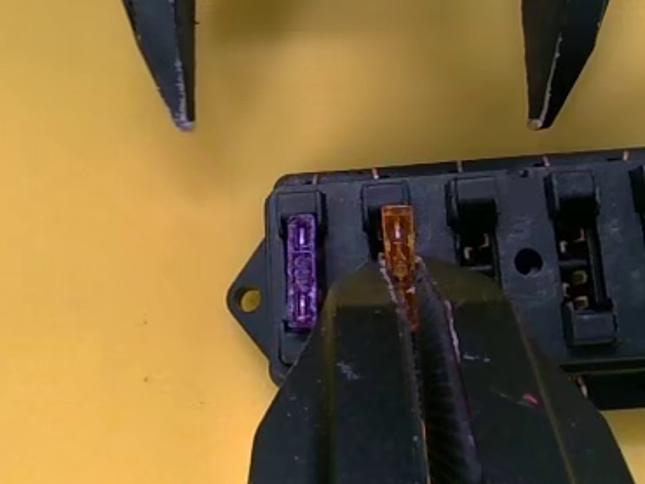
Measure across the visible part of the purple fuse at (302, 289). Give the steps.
True size ~ 2.1 cm
Opposite edges: (302, 215), (302, 331)
Size in pixels = 331 - 215 = 116 px
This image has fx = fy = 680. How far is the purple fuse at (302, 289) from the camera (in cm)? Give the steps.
Depth = focal length * true size / size in pixels = 680 * 2.1 / 116 = 12.3 cm
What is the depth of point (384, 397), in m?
0.066
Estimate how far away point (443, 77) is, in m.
0.155
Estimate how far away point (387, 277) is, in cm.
9.4
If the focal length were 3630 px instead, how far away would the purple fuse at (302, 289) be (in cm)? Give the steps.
Depth = focal length * true size / size in pixels = 3630 * 2.1 / 116 = 65.7 cm
